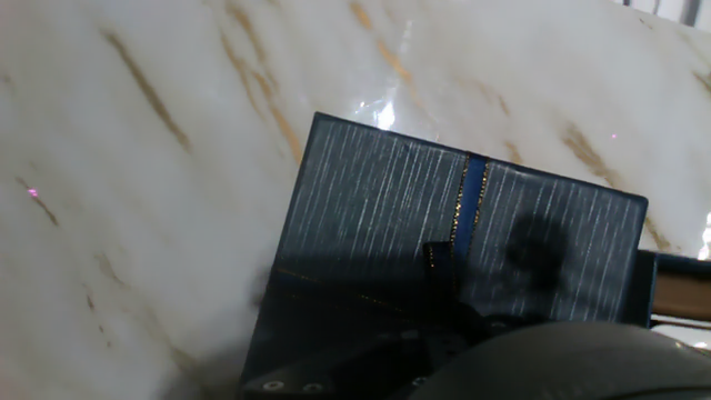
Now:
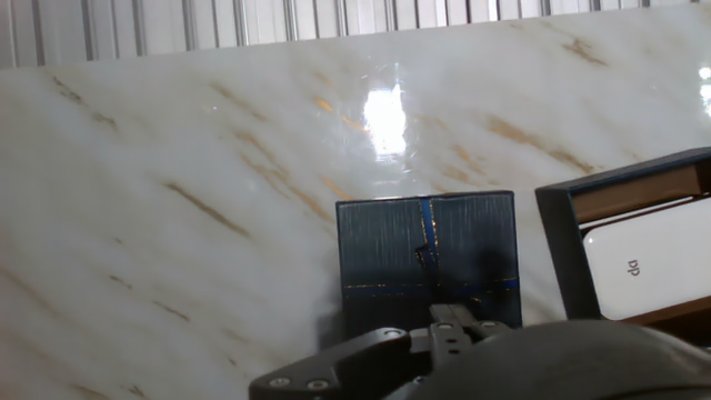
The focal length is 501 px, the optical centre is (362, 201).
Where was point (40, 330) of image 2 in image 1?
out of view
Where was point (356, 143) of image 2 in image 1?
[382, 85]
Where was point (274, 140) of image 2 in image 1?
[277, 35]
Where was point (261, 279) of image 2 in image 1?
[181, 212]
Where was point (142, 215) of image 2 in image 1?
[55, 59]
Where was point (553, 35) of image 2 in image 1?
[688, 53]
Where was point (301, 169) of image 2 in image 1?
[297, 88]
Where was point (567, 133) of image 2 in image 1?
[656, 185]
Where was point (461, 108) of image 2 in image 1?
[537, 96]
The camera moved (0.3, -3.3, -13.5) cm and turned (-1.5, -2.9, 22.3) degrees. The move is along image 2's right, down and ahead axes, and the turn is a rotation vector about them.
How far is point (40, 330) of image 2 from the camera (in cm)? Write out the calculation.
Same point in image 1: out of view, so can't triangulate
Depth ≈ 45.7 cm
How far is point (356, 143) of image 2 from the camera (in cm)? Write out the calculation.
Same point in image 1: (382, 85)
Lens distortion: small
Without the rotation = (382, 85) rotated by (1.5, 2.9, -22.3) degrees = (359, 67)
Parallax in y = 67 - 143 = -76 px
Pixels from centre = 67 - 201 = -134 px
Depth = (focal length * move down - pixels from centre * move ahead) / parallax = (501 * (-3.3) - (-134) * (-13.5)) / (-76) = (-1653.3 - 1809) / (-76) = -3462.3 / (-76) = 45.6 cm
